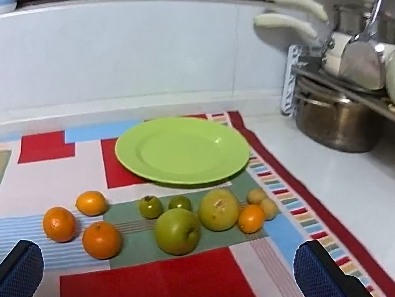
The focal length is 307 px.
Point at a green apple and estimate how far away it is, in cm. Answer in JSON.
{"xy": [177, 231], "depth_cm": 30.4}
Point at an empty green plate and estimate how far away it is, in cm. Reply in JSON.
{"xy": [181, 150], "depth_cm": 52.2}
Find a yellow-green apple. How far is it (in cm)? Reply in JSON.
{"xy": [218, 208], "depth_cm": 33.4}
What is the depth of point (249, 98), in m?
0.651
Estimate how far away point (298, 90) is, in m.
0.606
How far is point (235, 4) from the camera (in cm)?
55.9
